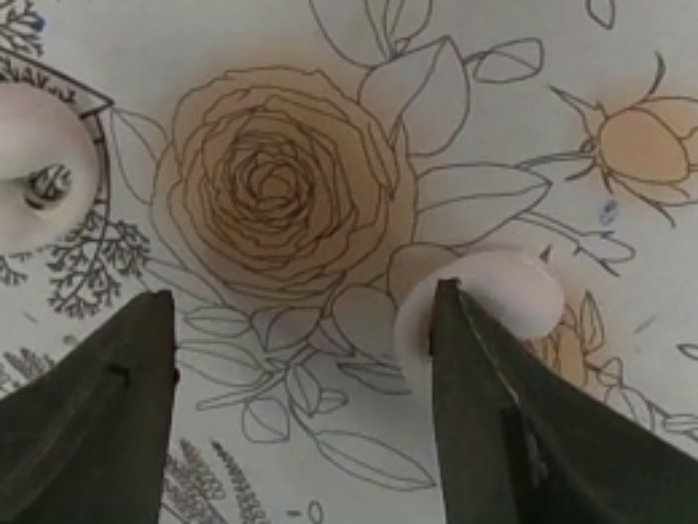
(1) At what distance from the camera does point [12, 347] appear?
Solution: About 18.4 centimeters from the camera.
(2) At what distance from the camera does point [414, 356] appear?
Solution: About 16.7 centimeters from the camera.
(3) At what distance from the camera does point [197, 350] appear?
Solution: About 17.6 centimeters from the camera.
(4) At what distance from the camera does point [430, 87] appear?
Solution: About 14.9 centimeters from the camera.
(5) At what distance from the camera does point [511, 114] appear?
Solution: About 14.8 centimeters from the camera.
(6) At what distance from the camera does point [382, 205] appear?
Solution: About 15.8 centimeters from the camera.
